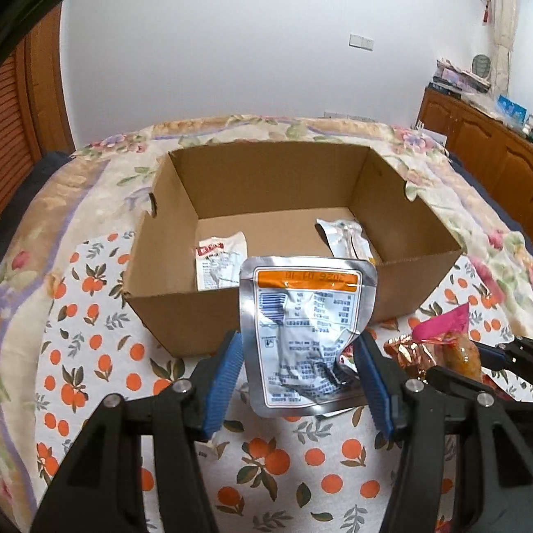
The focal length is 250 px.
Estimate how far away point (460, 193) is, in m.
0.642
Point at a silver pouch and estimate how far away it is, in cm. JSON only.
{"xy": [306, 336], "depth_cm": 11.2}
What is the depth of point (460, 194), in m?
0.638
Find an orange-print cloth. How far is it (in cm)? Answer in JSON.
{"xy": [96, 352], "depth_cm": 21.8}
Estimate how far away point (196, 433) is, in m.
0.060
